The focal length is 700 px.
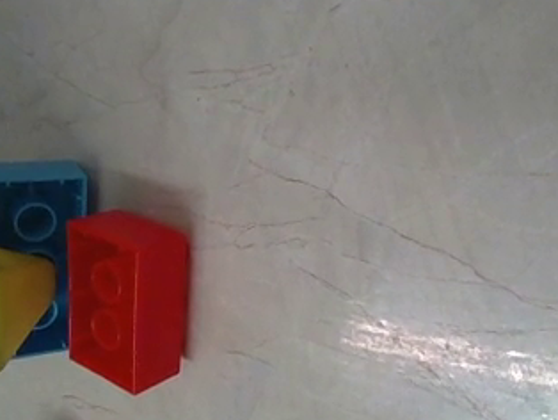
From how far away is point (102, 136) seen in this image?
0.235 m

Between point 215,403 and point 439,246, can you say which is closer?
point 439,246

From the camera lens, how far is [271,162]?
0.633 ft

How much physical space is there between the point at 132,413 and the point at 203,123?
115 mm

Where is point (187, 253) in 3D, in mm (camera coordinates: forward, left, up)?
(220, 28, -14)

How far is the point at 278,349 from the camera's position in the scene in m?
0.205

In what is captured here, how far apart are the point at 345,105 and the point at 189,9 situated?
0.190 feet

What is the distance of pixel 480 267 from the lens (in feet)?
0.525

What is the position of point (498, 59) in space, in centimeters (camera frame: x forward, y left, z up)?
(14.9, -4.7, 3.2)

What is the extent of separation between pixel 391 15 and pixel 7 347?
0.478 feet

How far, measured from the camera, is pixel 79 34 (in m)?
0.232

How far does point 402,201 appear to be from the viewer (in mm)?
170

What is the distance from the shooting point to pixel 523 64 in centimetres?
14.6

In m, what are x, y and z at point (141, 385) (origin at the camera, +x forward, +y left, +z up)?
(0.213, 0.042, -0.053)

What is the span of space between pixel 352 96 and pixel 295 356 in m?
0.076

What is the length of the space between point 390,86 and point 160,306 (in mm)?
97

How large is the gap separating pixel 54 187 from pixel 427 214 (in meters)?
0.128

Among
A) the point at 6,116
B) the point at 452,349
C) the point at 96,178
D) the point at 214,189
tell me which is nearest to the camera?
the point at 452,349

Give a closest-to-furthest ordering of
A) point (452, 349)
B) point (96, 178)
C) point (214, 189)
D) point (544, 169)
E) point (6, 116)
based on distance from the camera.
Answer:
point (544, 169), point (452, 349), point (214, 189), point (96, 178), point (6, 116)

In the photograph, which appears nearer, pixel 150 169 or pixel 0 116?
pixel 150 169

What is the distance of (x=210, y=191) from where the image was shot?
209 millimetres

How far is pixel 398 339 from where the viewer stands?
0.178 meters

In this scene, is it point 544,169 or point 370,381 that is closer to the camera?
point 544,169
